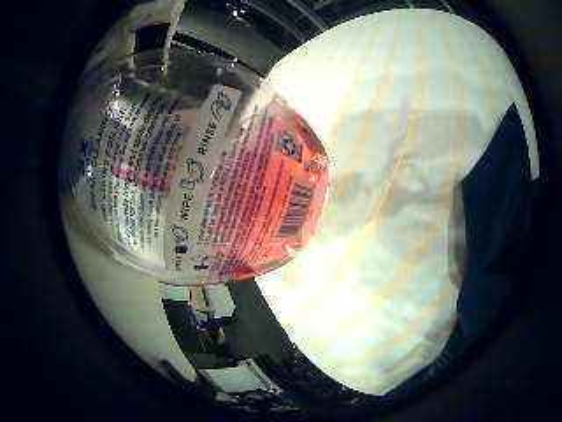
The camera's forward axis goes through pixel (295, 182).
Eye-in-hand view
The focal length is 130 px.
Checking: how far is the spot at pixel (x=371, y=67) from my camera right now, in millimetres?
216
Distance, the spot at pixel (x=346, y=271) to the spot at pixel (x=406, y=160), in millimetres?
159
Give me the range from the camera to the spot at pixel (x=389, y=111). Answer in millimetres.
169
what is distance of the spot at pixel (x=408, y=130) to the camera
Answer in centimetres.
14.1
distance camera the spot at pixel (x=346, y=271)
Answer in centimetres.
14.5
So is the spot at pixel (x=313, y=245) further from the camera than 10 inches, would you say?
no
